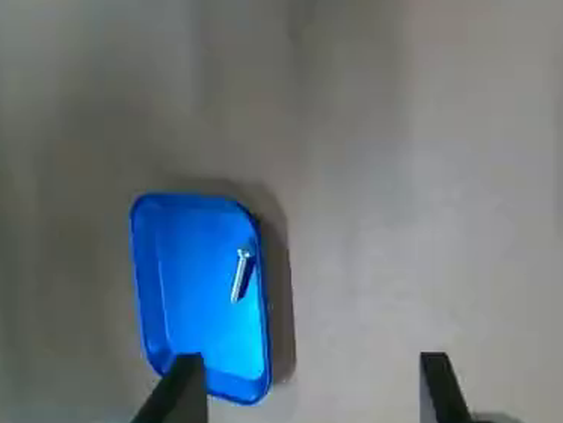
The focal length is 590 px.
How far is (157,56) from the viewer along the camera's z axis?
31.2 centimetres

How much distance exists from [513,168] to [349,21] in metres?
0.092

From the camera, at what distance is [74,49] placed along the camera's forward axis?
0.349 m

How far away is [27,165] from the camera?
0.401 meters

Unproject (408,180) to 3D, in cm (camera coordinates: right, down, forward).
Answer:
(5.3, -1.3, 24.2)

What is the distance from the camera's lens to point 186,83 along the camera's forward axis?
0.304m

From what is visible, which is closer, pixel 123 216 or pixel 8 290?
pixel 123 216

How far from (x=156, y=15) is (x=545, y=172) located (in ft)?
0.687

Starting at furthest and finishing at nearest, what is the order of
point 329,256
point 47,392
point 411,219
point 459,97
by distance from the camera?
point 47,392
point 329,256
point 411,219
point 459,97

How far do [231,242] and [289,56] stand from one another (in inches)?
3.88

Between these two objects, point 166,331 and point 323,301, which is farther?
point 166,331

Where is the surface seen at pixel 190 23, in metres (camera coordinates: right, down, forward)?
(-0.045, -0.094, 0.293)

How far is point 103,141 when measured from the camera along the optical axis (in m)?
0.352

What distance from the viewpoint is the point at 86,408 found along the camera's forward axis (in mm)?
421

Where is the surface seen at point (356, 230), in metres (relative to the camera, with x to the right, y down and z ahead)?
(0.034, 0.008, 0.263)

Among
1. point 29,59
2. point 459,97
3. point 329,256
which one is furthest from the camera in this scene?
point 29,59

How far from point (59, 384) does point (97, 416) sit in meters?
0.040

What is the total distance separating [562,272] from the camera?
0.213 meters

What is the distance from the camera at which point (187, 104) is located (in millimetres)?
306

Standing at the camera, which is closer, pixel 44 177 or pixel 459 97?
pixel 459 97

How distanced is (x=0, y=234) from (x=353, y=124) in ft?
0.986

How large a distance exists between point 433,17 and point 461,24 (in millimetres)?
12

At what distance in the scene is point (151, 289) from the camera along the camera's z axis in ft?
1.125
